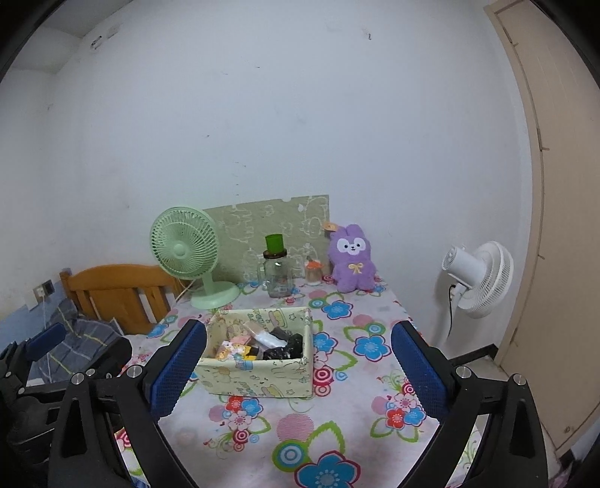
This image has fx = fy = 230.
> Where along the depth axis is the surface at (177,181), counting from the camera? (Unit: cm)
Looks like 72.7 centimetres.
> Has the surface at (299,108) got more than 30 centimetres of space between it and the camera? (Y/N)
Y.
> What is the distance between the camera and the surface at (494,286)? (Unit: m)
I'd estimate 0.537 metres.
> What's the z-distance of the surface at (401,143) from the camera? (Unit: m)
About 0.682 metres.
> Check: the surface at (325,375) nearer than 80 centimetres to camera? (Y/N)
Y.
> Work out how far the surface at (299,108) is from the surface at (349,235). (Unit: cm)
It's about 46.0 centimetres.
